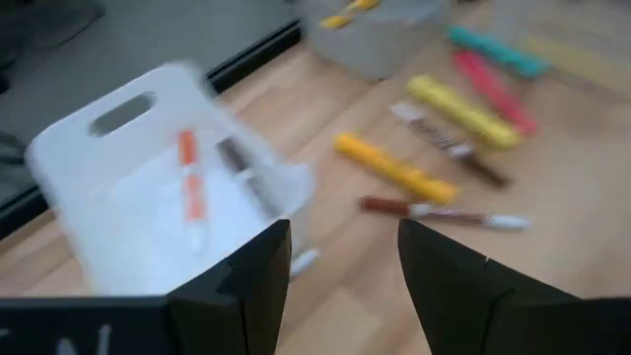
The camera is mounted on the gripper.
Input: Report the distance the orange-white marker at 191,177 lies ahead of the fingertips along the gripper's heading.
Output: 18.8 centimeters
Input: How far is the white bin at 128,188 beyond where the jaws currently end, along the gripper axis?
Output: 18.7 centimeters
Input: Is the white bin at 128,188 found on the right side of the jaws from the camera's view? Reply YES or NO.
Output: NO
Input: Is the orange-white marker at 191,177 leftwards compared to the claw? Reply YES or NO.
Output: YES
